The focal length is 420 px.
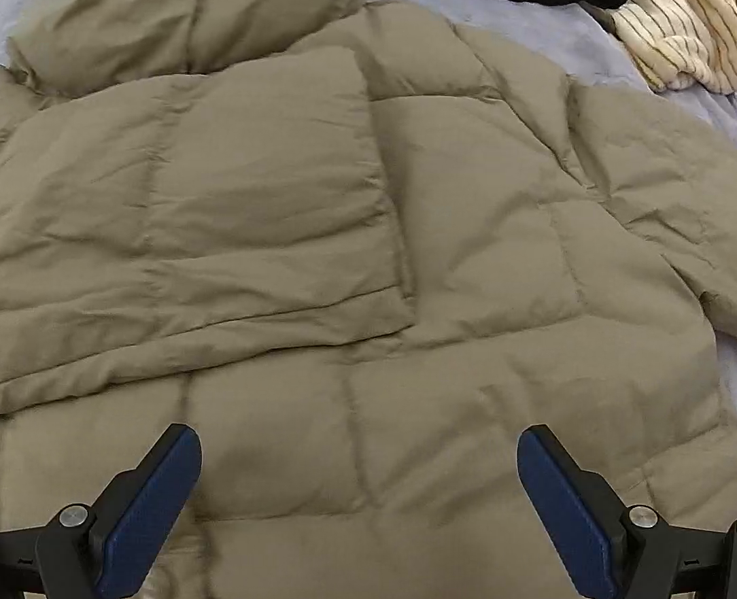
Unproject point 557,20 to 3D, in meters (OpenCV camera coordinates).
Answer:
(0.167, -0.245, 0.280)

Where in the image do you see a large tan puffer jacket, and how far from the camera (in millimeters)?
(285,269), 156 millimeters

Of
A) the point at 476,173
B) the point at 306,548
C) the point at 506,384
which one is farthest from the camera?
the point at 476,173

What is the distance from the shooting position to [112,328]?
0.135 metres

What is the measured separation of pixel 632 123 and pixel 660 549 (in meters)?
0.253

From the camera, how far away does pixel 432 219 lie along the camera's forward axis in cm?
17.2

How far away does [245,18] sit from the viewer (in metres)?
0.180

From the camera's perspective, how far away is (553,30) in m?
0.272

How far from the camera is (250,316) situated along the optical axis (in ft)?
0.483

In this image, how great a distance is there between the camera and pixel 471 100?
203mm

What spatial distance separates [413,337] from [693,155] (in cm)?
24.5

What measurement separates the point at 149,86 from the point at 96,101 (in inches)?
1.12

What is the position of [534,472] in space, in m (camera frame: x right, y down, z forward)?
(0.043, 0.043, 0.094)

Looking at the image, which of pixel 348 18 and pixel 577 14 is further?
pixel 577 14

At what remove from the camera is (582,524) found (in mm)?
69

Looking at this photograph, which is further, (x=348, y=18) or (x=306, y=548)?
(x=348, y=18)

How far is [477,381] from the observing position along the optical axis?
0.481ft

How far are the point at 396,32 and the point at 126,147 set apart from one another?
158 mm
